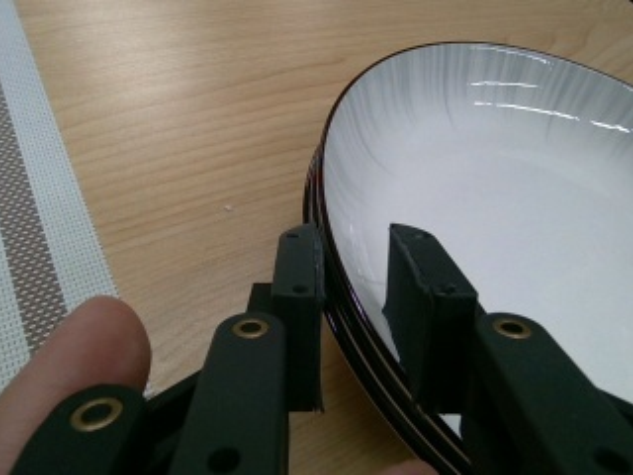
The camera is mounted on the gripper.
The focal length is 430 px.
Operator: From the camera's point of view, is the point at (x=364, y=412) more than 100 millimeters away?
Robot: Yes
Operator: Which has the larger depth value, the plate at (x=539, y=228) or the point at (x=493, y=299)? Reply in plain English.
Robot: Of the plate at (x=539, y=228) and the point at (x=493, y=299), the one with the larger depth is the plate at (x=539, y=228).
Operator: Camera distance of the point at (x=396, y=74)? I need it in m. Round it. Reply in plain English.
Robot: From the lens, the point at (x=396, y=74) is about 0.16 meters away.
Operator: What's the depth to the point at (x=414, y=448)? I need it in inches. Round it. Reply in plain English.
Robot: In camera coordinates, the point at (x=414, y=448) has a depth of 3 inches.
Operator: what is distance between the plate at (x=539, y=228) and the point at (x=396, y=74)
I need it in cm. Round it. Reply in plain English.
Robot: The distance from the plate at (x=539, y=228) to the point at (x=396, y=74) is 9 centimeters.
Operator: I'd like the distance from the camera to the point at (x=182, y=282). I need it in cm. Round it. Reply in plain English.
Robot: The distance from the camera to the point at (x=182, y=282) is 14 centimeters.
